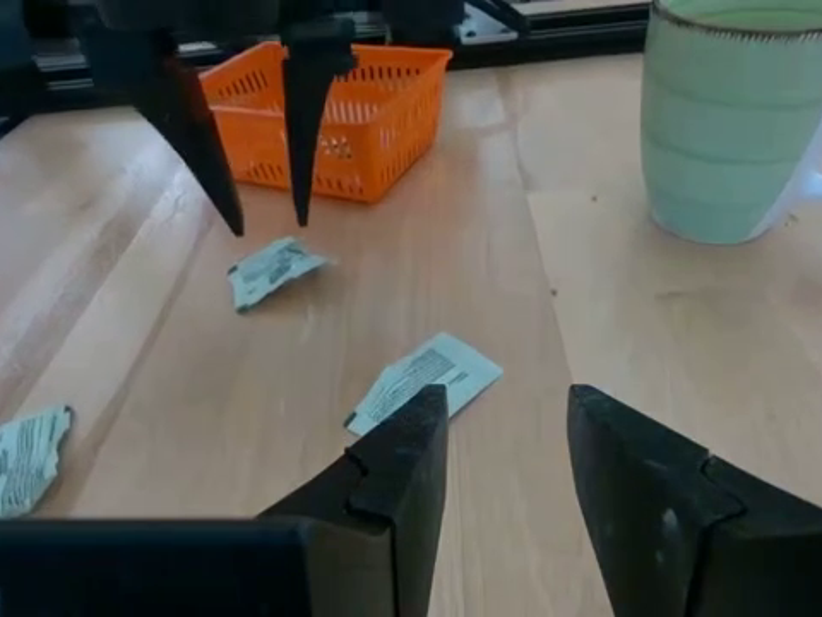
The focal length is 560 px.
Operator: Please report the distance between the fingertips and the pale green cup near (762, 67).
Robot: 178 mm
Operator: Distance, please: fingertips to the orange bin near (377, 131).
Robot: 228 mm
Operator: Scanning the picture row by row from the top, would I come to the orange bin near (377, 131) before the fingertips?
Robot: yes
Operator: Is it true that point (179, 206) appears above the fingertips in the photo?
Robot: yes
